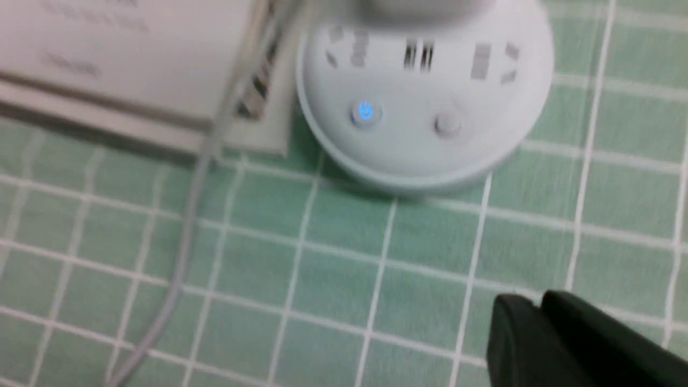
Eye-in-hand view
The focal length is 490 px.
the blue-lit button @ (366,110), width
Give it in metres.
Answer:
I'd say 0.015 metres.
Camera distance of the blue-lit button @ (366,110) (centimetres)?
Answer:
Roughly 25.3 centimetres from the viewpoint.
